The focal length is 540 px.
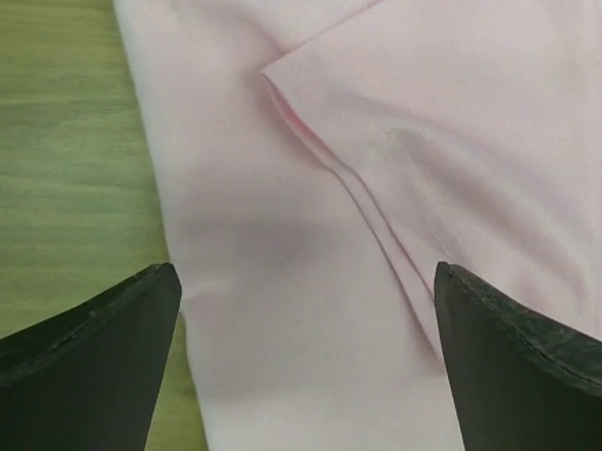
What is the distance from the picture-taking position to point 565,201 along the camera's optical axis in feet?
0.71

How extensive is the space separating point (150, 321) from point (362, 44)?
0.13 metres

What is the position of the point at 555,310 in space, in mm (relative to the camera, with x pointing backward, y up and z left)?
(-221, -35, -107)

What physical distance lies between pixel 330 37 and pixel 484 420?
0.15m

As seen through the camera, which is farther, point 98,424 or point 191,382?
point 191,382

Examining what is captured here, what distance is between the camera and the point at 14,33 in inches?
7.44

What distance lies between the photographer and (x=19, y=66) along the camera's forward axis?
19.1cm

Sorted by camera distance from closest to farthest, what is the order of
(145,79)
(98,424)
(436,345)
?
1. (98,424)
2. (145,79)
3. (436,345)

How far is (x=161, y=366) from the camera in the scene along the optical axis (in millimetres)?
139

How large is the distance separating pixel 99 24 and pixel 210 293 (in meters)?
0.10

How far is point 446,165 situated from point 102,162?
0.13m

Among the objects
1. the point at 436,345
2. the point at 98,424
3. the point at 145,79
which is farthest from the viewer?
the point at 436,345

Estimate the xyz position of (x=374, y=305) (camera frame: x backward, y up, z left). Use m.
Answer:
(-0.213, -0.032, -0.029)

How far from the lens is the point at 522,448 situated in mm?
85

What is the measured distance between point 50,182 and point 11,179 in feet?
0.04

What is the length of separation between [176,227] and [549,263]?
15.1 cm

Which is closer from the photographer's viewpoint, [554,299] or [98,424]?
[98,424]

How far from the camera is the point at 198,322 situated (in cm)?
20.7

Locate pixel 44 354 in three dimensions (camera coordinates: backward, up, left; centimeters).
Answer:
(-8.7, -2.0, 4.1)

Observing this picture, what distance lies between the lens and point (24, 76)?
0.627 ft

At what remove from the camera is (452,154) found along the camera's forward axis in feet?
0.69

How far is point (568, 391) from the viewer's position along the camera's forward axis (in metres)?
0.07
